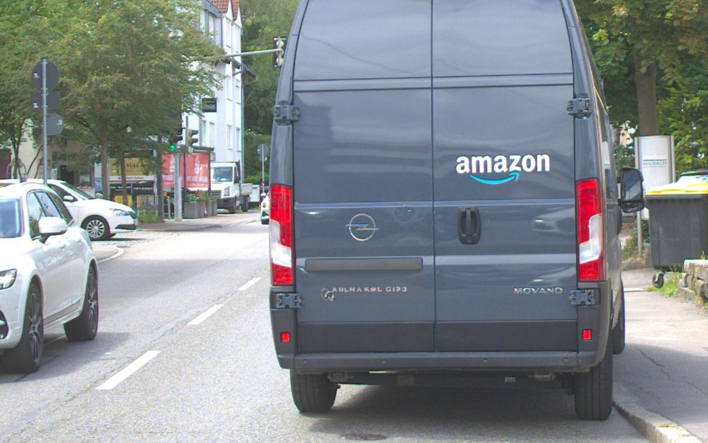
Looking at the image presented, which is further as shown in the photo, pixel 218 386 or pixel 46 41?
pixel 46 41

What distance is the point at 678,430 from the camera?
10.8m

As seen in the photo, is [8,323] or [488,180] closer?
[488,180]

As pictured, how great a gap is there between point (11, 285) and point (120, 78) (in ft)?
126

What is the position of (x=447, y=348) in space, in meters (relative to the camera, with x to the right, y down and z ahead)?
(0.54, 0.73, 10.94)

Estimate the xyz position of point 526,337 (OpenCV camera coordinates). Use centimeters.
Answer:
(99, 66, 1089)

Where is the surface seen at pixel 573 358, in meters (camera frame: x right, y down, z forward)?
(1.26, 0.78, 10.86)

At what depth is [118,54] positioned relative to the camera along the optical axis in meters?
53.2

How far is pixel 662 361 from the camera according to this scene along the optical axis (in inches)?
613

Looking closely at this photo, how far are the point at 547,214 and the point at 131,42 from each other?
148 feet

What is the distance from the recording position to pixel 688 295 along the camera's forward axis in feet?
73.8

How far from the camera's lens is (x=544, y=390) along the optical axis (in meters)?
11.7

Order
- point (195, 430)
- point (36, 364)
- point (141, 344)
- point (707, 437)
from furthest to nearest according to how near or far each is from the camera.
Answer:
point (141, 344), point (36, 364), point (195, 430), point (707, 437)

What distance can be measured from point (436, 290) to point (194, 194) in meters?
57.3

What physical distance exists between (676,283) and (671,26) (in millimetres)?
5665

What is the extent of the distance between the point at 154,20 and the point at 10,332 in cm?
4144

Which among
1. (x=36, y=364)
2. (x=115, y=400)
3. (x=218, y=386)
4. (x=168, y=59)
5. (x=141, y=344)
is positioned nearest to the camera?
(x=115, y=400)

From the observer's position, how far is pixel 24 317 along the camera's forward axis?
1459 cm

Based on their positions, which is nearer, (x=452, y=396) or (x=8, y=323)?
(x=452, y=396)

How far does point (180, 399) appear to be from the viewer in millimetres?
13142

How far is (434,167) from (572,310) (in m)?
1.14

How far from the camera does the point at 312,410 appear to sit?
11.7 m

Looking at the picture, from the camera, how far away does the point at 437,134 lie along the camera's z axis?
35.7 feet
